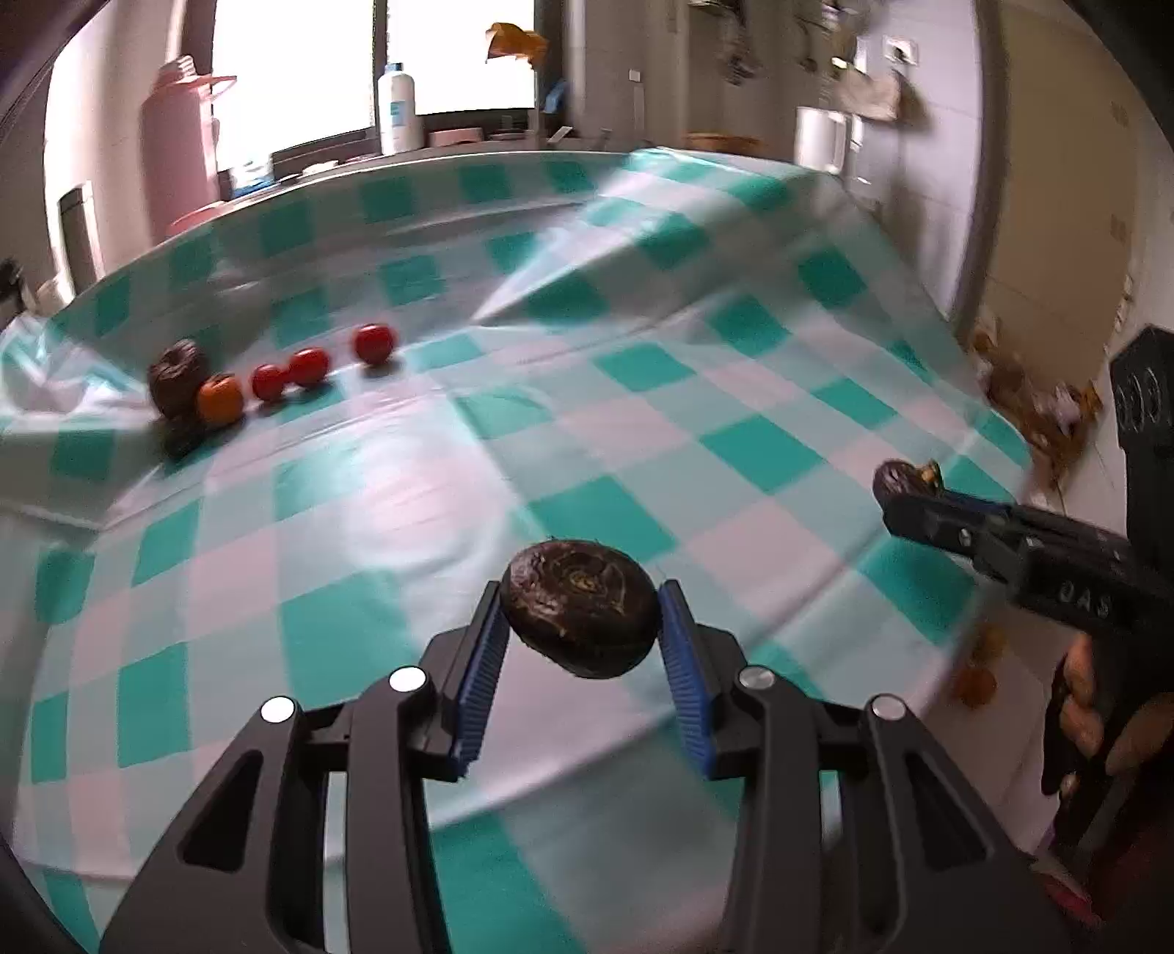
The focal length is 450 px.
Which of the dark fruit seen at (577, 601) and the bottle seen at (401, 133) is at the greater distance from the camera? The bottle
Roughly how far is the dark fruit seen at (577, 601) from the bottle seen at (401, 133) in the actual scene? 114.6 cm
I'm curious how wide the dark fruit seen at (577, 601) is. 4.0 cm
